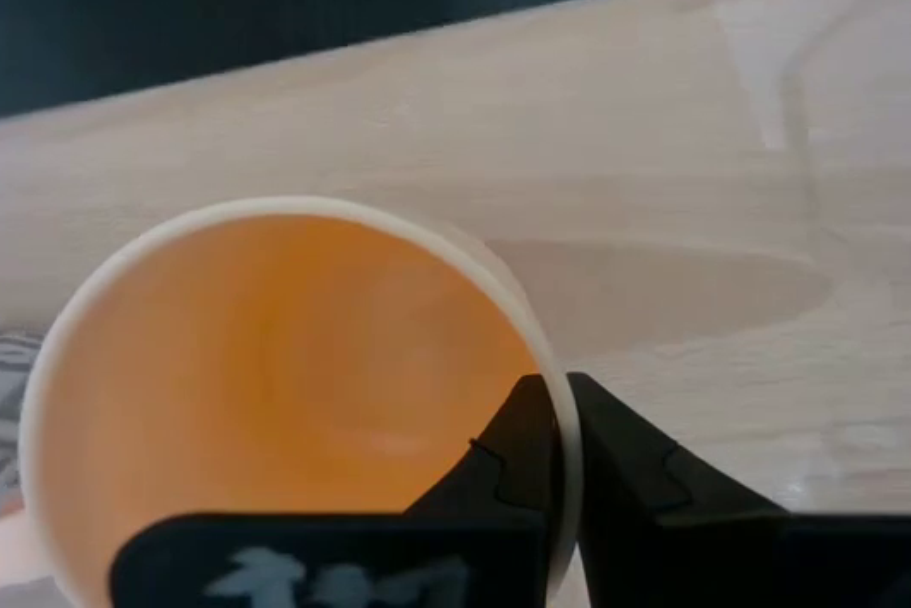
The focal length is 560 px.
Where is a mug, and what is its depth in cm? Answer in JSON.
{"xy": [290, 348], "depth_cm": 15.1}
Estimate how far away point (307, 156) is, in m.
0.165
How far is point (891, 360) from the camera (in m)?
0.159
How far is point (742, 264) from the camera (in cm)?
15.9
